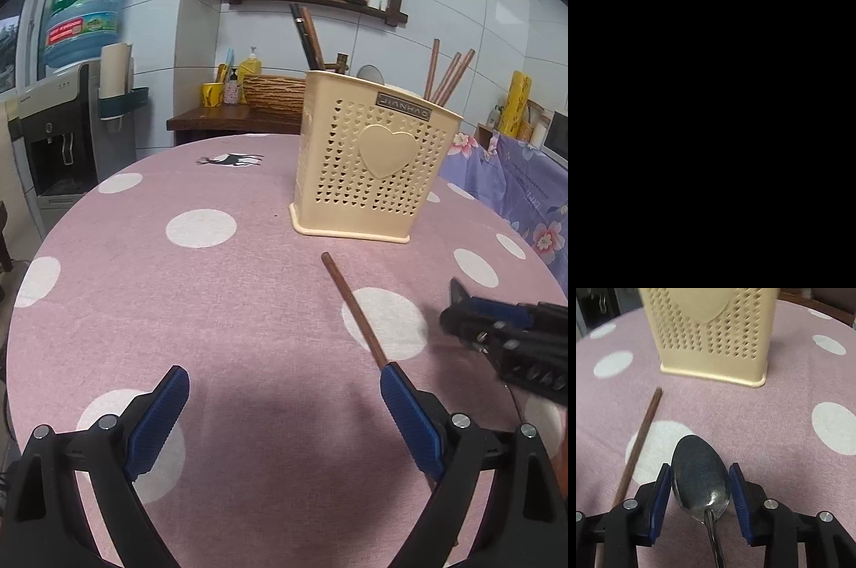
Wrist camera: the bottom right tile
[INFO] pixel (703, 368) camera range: 210 mm
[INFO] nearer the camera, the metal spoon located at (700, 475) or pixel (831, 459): the metal spoon located at (700, 475)
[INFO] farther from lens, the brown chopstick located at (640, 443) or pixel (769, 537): the brown chopstick located at (640, 443)
